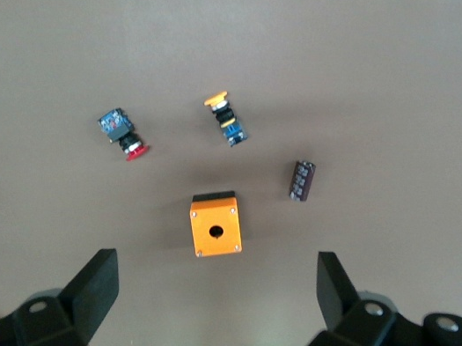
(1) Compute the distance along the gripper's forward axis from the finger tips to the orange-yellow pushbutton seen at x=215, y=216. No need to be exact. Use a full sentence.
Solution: Measured along the approach axis, the fingertips are short of the orange-yellow pushbutton seen at x=215, y=216 by 34 centimeters.
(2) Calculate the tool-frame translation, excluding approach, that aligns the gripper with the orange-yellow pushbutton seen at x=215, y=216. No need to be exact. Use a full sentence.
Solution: The sideways and vertical offset from the gripper's axis to the orange-yellow pushbutton seen at x=215, y=216 is 3 centimeters left and 10 centimeters down.
